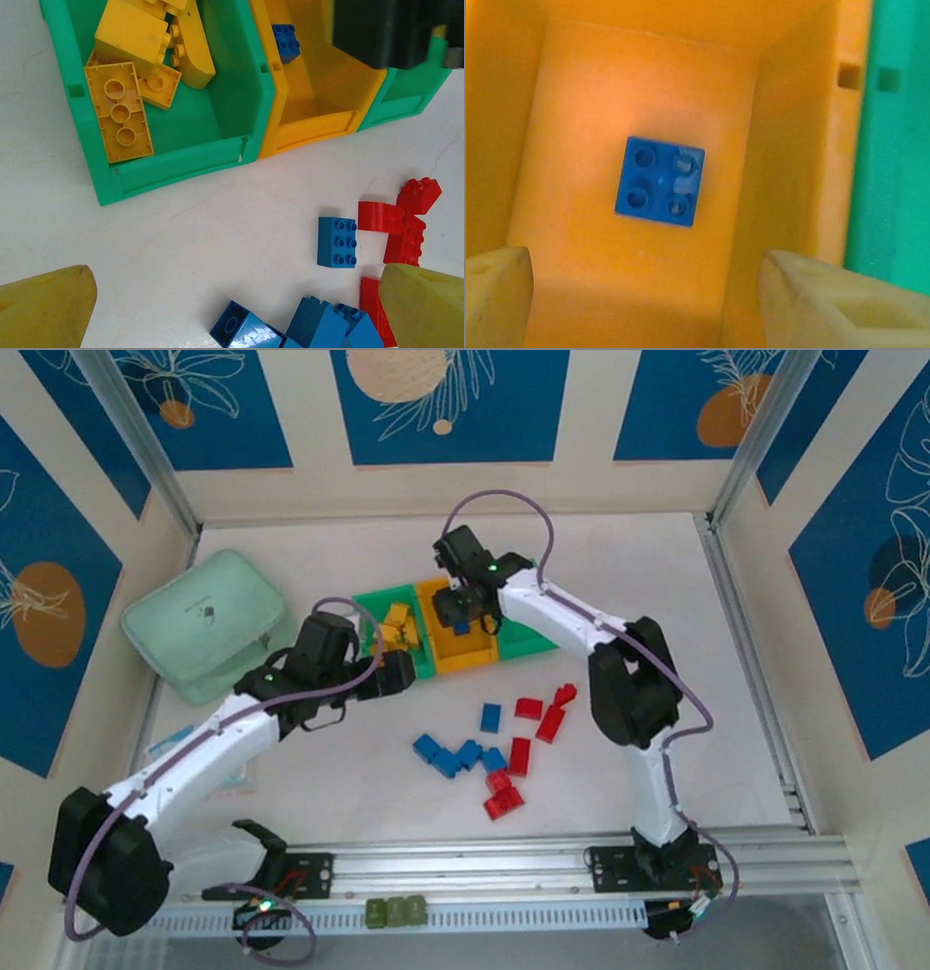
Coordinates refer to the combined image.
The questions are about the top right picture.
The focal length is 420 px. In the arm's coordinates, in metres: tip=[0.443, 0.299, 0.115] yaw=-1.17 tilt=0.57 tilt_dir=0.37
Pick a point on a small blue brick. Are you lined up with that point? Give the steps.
Small blue brick: pixel (661, 180)
Spot straight below the gripper: (641, 223)
Error right in the picture ≈ 0.007 m
Error up in the picture ≈ 0.017 m
Picture right, in the arm's axes = (cos(yaw), sin(yaw)) = (cos(-1.17), sin(-1.17)) = (0.390, -0.921)
Picture up, in the arm's axes = (-sin(yaw), cos(yaw)) = (0.921, 0.390)
Move = error right * picture right + error up * picture up = 0.007 * (0.390, -0.921) + 0.017 * (0.921, 0.390) = (0.018, 0.000) m
Target = tip + move = (0.443, 0.299) + (0.018, 0.000) = (0.461, 0.299) m
Length of the move = sqrt(0.018^2 + 0.000^2) = 0.018 m
Lined up (within 0.02 m)? 0.018 < 0.02, so yes
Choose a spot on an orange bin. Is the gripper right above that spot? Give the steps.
Orange bin: pixel (493, 74)
Spot straight below the gripper: (641, 223)
Error right in the picture ≈ -0.050 m
Error up in the picture ≈ 0.052 m
Picture right, in the arm's axes = (cos(yaw), sin(yaw)) = (cos(-1.17), sin(-1.17)) = (0.390, -0.921)
Picture up, in the arm's axes = (-sin(yaw), cos(yaw)) = (0.921, 0.390)
Move = error right * picture right + error up * picture up = -0.050 * (0.390, -0.921) + 0.052 * (0.921, 0.390) = (0.028, 0.066) m
Target = tip + move = (0.443, 0.299) + (0.028, 0.066) = (0.471, 0.365) m
Length of the move = sqrt(0.028^2 + 0.066^2) = 0.072 m
Lined up (within 0.02 m)? 0.072 >= 0.02, so no
